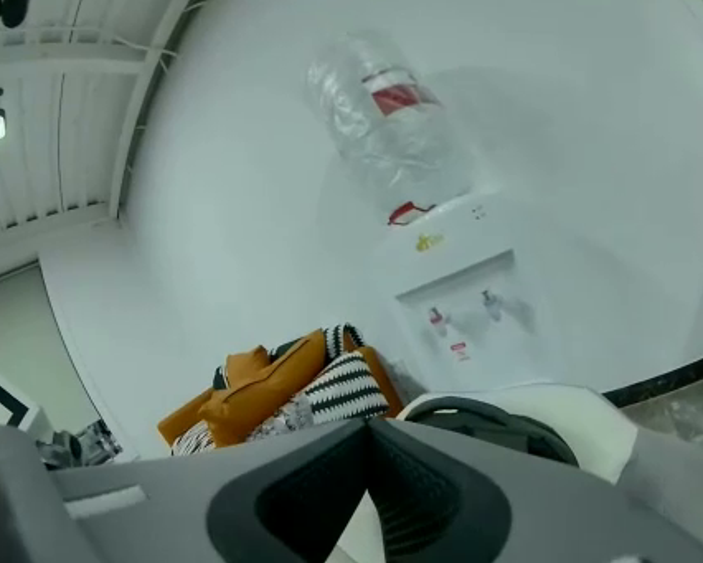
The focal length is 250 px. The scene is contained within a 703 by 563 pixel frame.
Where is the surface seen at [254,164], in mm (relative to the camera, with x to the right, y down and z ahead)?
(-446, -539, 1070)

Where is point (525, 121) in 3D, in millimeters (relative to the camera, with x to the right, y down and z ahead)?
(448, -433, 511)

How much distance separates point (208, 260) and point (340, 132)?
1.355 m

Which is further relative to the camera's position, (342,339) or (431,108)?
(342,339)

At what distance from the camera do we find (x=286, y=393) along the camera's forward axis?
712 mm

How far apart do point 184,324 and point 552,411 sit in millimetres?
2603

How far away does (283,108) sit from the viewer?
0.904 metres

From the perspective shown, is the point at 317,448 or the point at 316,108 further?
the point at 316,108

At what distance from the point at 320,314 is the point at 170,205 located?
1536mm

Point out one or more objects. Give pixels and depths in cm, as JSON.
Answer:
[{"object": "backpack", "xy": [484, 418], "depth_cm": 26.9}]

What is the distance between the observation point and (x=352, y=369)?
2.756ft

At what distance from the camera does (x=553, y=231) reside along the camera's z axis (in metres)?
0.551

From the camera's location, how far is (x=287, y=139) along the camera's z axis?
0.934 meters

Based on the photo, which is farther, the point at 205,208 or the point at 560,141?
the point at 205,208

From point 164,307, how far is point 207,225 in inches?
57.75

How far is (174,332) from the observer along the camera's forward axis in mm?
2280

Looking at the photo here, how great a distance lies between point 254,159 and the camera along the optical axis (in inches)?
41.75

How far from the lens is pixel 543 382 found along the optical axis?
1.325 ft
